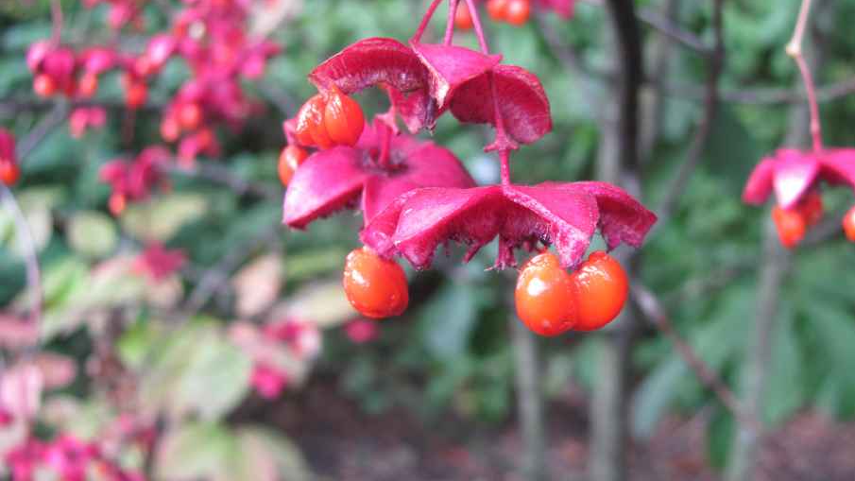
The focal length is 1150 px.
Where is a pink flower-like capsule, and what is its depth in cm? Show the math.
Location: (508, 222)
Endpoints: (360, 233), (653, 214)
Size in the image = sqrt((653 - 360)^2 + (233 - 214)^2) = 294 px
Real size ≈ 2.3 cm
Distance = focal length * real size / size in the image = 1150 * 2.3 / 294 = 9.0 cm
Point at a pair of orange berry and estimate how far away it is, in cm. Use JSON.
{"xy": [813, 212], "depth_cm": 11.8}
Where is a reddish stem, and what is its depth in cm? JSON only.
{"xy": [55, 5], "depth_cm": 13.5}
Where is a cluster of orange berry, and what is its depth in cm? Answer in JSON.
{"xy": [322, 128], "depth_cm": 9.2}
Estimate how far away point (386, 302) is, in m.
0.091
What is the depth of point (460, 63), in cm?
8.7
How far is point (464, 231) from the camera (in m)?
0.091
